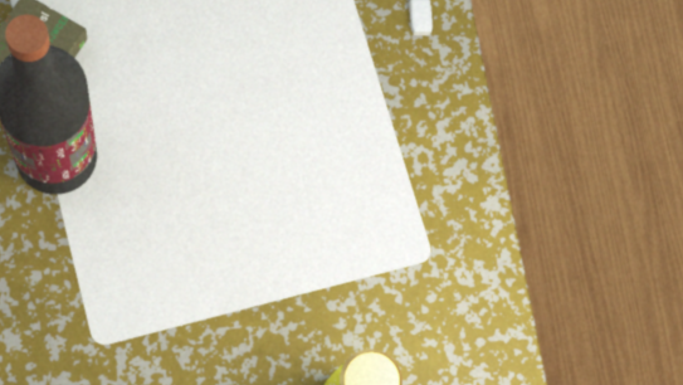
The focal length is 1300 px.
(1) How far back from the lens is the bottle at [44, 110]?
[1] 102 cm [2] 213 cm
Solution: [1] 102 cm
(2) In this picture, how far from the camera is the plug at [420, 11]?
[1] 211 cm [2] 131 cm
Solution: [2] 131 cm
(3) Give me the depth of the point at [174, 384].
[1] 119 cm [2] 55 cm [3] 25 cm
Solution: [1] 119 cm
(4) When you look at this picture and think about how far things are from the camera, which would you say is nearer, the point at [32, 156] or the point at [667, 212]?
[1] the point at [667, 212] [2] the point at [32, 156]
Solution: [2] the point at [32, 156]
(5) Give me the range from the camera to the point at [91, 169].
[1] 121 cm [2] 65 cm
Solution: [1] 121 cm
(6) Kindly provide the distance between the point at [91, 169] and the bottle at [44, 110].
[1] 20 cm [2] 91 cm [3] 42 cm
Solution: [1] 20 cm
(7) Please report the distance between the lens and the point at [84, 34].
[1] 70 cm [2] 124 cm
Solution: [2] 124 cm
